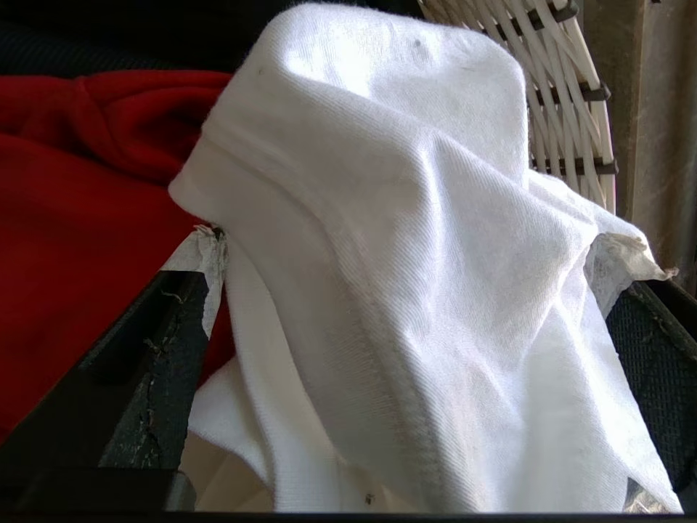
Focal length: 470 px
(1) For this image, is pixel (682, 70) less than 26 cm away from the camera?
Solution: No.
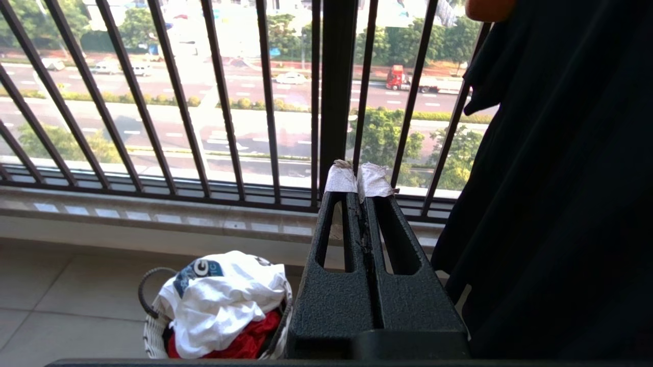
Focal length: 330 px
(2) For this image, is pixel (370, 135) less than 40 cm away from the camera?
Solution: No.
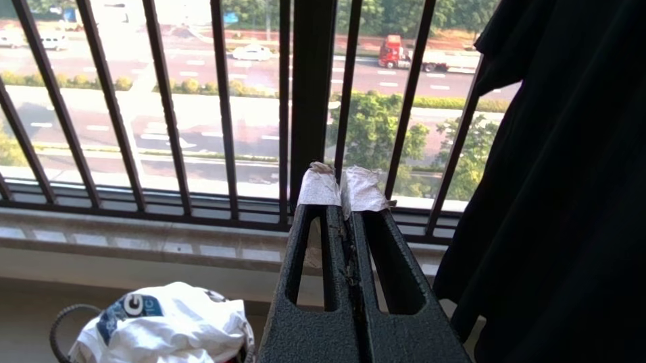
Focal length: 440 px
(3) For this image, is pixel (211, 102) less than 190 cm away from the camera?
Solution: Yes.
